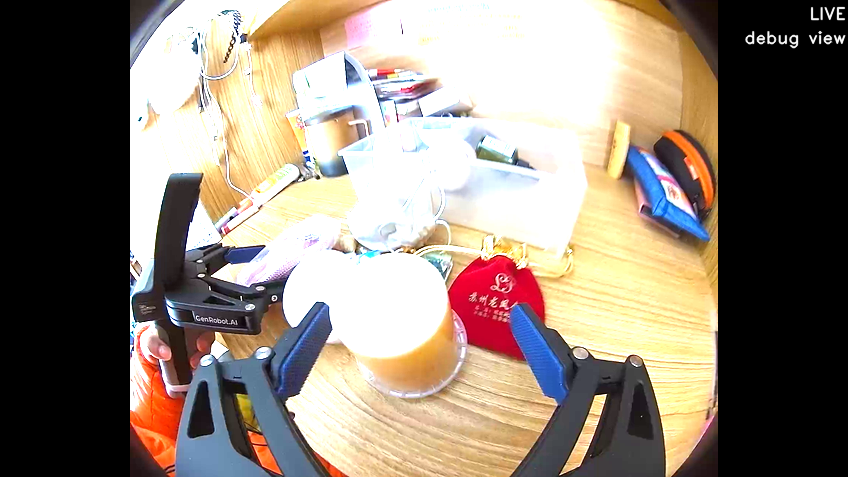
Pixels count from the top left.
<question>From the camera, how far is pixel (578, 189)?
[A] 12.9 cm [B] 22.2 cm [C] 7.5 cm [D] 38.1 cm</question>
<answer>A</answer>
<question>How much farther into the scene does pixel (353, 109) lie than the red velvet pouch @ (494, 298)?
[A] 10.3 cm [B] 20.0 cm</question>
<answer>B</answer>
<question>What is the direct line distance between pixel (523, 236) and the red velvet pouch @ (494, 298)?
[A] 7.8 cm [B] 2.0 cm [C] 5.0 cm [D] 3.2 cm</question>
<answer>A</answer>
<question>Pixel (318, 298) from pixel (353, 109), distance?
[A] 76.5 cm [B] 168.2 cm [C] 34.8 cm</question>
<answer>C</answer>
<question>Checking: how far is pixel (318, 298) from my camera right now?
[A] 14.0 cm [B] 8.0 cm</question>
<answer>A</answer>
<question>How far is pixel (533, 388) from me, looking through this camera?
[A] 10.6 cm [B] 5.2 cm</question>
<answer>A</answer>
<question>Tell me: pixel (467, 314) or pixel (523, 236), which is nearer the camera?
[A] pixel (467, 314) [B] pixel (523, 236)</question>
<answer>A</answer>
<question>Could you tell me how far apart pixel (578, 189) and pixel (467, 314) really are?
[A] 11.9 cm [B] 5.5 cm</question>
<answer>A</answer>
